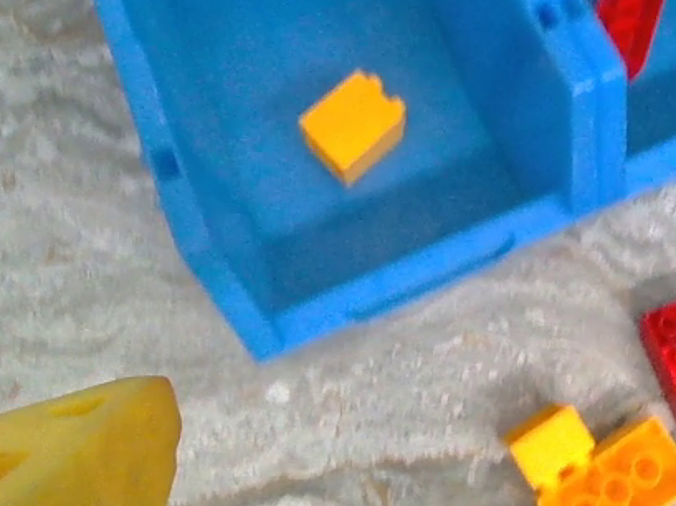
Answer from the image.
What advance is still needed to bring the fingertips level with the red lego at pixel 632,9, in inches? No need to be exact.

11 in

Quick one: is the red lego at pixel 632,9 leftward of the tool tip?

No

